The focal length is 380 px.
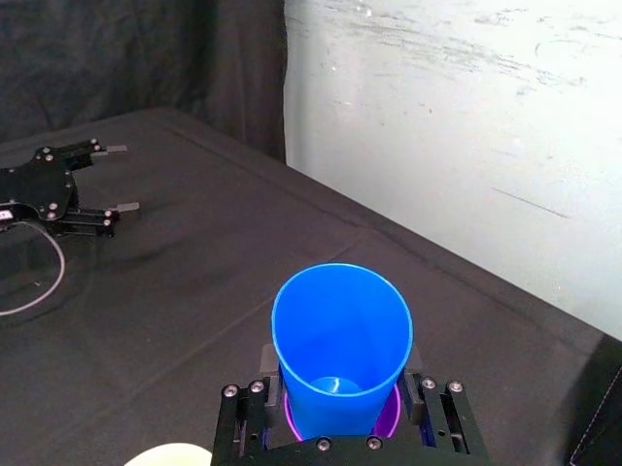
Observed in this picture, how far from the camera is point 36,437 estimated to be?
0.889ft

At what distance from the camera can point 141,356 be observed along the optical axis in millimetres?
324

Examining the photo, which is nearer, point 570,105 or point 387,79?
point 570,105

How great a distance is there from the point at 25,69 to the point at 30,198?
0.451 metres

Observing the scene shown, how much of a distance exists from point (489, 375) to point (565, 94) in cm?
41.2

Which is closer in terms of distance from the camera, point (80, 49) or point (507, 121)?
point (507, 121)

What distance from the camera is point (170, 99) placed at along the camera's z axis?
789 millimetres

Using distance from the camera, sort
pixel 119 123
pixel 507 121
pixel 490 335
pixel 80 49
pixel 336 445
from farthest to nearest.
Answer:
pixel 119 123 → pixel 80 49 → pixel 507 121 → pixel 490 335 → pixel 336 445

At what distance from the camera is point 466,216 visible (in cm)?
70.7

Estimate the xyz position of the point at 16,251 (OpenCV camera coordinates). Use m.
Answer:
(-0.336, 0.014, 0.427)

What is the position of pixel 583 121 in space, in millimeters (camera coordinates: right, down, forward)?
(360, -157, 508)

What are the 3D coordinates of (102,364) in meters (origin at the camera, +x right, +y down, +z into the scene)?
(-0.178, 0.105, 0.318)

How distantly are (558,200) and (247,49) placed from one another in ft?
2.097

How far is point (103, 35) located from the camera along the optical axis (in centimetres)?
65.7

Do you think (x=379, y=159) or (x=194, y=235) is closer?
(x=194, y=235)

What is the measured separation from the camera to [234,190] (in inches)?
21.20

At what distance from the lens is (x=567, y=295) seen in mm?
624

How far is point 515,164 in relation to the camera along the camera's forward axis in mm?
598

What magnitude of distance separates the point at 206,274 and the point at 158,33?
546 millimetres

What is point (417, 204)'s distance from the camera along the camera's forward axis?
0.780 metres

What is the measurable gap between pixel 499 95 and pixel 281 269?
434 mm

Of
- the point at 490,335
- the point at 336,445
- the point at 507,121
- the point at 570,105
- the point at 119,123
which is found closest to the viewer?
the point at 336,445

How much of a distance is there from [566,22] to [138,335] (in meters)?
0.612
